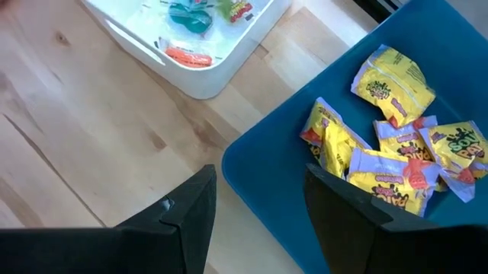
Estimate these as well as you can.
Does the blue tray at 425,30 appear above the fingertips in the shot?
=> Yes.
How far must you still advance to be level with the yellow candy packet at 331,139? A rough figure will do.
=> 10 centimeters.
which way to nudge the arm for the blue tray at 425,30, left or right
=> Right.
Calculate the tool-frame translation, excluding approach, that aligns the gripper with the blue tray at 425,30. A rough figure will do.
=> Right 17 centimeters; up 7 centimeters.
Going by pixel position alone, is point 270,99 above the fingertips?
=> Yes.
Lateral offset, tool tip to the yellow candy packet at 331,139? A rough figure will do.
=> Right 6 centimeters.
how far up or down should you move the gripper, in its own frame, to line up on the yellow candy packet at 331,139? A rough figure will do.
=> Down 2 centimeters.
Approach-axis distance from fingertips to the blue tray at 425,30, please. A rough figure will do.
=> 17 centimeters.
